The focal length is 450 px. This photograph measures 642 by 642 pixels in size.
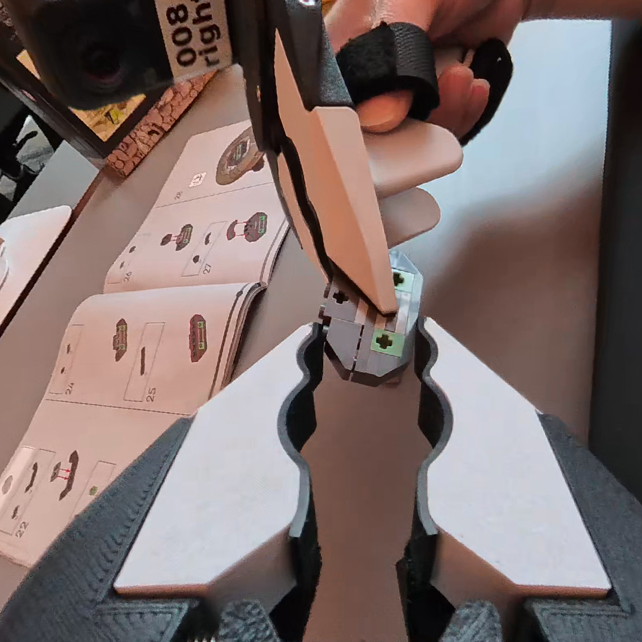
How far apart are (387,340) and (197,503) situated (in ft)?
0.26

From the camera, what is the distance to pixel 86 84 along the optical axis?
0.20 meters

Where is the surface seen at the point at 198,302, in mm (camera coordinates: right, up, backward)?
(-76, 9, -310)

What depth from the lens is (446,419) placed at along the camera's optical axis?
0.09 meters

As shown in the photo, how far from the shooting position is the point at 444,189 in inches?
10.71

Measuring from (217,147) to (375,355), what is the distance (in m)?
0.37

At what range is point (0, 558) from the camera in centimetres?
29.0

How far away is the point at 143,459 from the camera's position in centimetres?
8.7

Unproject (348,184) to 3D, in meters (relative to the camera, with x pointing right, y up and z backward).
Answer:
(0.010, 0.040, -0.141)

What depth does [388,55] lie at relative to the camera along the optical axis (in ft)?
0.50

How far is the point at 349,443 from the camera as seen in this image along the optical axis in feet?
0.69

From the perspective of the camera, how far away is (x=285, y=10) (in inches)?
5.97

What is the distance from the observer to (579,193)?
221mm

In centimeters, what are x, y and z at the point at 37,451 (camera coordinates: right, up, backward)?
(-19.2, -9.4, -33.0)
